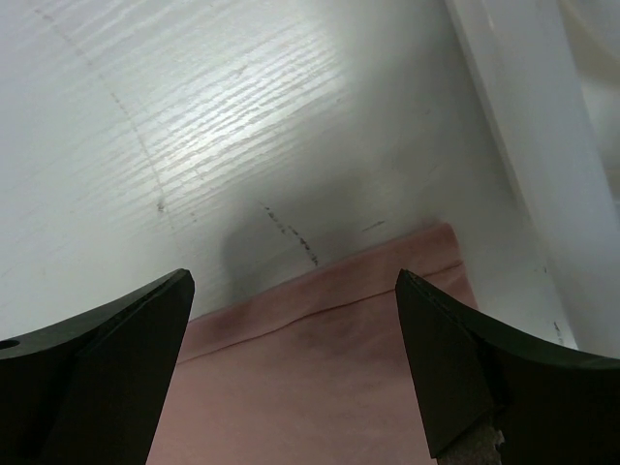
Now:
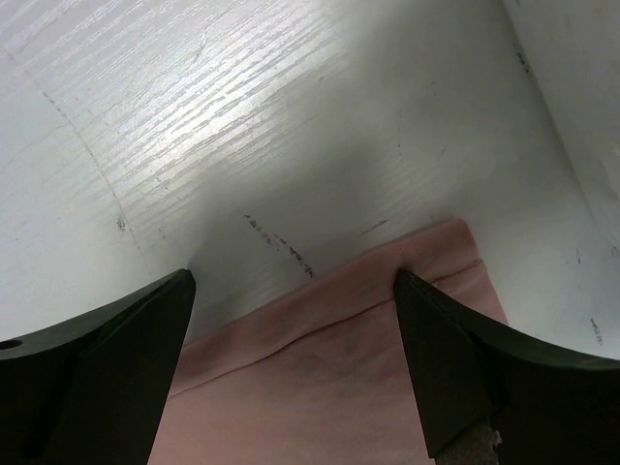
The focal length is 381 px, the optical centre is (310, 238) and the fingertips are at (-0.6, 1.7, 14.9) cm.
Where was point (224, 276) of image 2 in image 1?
[242, 258]
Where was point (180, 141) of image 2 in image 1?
[218, 141]
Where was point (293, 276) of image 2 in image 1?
[301, 263]
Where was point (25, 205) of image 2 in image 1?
[82, 184]
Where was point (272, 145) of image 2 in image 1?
[294, 150]
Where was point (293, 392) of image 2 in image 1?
[291, 366]
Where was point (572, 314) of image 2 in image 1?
[537, 315]
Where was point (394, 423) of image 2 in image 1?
[378, 403]
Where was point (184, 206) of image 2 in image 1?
[215, 196]
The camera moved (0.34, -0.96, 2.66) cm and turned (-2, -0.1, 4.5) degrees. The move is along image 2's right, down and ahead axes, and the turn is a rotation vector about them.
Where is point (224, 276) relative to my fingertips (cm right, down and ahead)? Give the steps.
Same point in image 1: (242, 258)
Lens distortion: small
With the camera's turn undone = (242, 258) rotated by (2, 0.1, -4.5) degrees = (244, 250)
Parallax in y = 250 - 276 = -26 px
Pixels from centre = 250 - 238 = 12 px
Depth = (focal length * move down - pixels from centre * move ahead) / parallax = (381 * (-0.96) - 12 * 2.66) / (-26) = (-365.76 - 31.92) / (-26) = -397.68 / (-26) = 15.3 cm
Right of the camera = (x - centre x) * depth / focal length = (224 - 310) * 15.3 / 381 = -3.5 cm
Down from the camera = (y - centre y) * depth / focal length = (276 - 238) * 15.3 / 381 = 1.5 cm
From the fingertips = (right, down, depth) - fingertips = (-3.5, 1.5, 15.3) - (-0.6, 1.7, 14.9) = (-2.9, -0.2, 0.4) cm
Would closing now pinch that exact spot? maybe
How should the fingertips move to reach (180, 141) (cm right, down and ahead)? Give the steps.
Same point in image 1: (218, 141)
Lens distortion: small
With the camera's turn undone = (218, 141) rotated by (2, 0.1, -4.5) degrees = (210, 134)
Parallax in x = 210 - 180 = 30 px
Pixels from centre = 210 - 310 = -100 px
Depth = (focal length * move right - pixels from centre * move ahead) / parallax = (381 * 0.34 - (-100) * 2.66) / 30 = (129.54 - (-266)) / 30 = 395.54 / 30 = 13.2 cm
Right of the camera = (x - centre x) * depth / focal length = (180 - 310) * 13.2 / 381 = -4.5 cm
Down from the camera = (y - centre y) * depth / focal length = (141 - 238) * 13.2 / 381 = -3.4 cm
From the fingertips = (right, down, depth) - fingertips = (-4.5, -3.4, 13.2) - (-0.6, 1.7, 14.9) = (-3.9, -5.1, -1.7) cm
Would closing now pinch that exact spot? no
